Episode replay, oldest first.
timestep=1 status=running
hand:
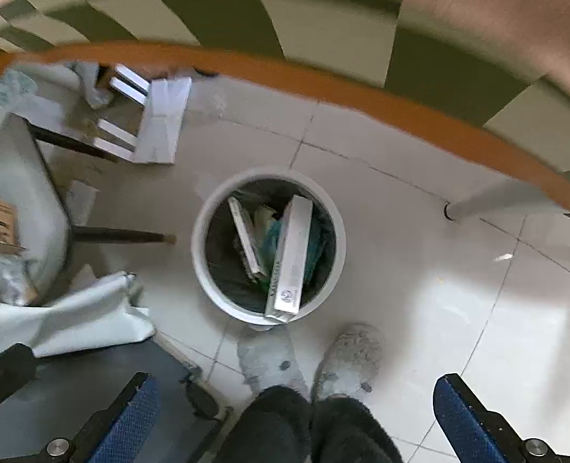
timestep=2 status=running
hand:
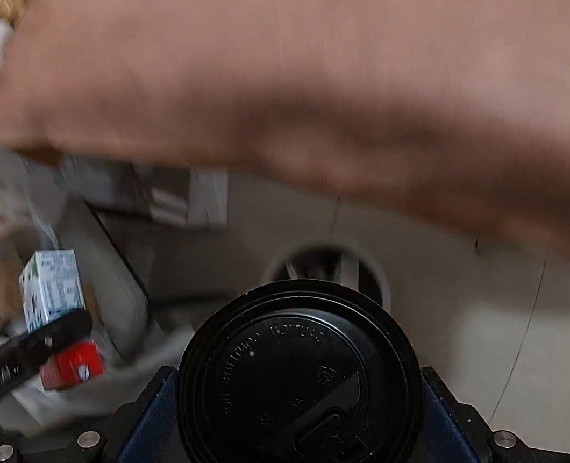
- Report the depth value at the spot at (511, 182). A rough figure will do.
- 13 cm
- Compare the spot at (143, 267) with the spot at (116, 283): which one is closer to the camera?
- the spot at (116, 283)
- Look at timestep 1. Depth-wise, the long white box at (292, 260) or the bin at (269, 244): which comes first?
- the long white box
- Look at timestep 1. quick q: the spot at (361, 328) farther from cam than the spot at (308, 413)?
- yes
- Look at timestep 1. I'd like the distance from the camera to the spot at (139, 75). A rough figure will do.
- 83 cm
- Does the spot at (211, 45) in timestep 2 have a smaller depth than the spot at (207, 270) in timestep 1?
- yes
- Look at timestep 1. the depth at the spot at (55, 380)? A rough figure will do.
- 49 cm
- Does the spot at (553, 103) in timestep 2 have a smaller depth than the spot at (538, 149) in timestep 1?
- yes
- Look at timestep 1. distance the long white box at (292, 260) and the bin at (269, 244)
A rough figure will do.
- 10 cm
